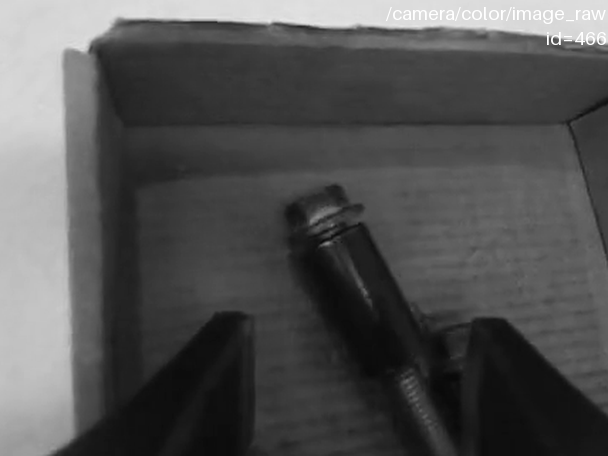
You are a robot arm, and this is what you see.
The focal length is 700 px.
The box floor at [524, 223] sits 19.4 cm from the camera.
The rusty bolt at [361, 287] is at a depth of 16.2 cm.
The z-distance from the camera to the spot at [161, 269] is 16.3 cm.
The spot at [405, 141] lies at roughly 18.8 cm from the camera.
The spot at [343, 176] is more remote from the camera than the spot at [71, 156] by 5.5 cm.
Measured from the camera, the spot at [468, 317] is 18.3 cm away.
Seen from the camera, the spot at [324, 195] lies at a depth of 17.3 cm.
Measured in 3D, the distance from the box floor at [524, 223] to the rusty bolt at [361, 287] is 6.0 cm.
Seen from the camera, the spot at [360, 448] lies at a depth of 16.8 cm.
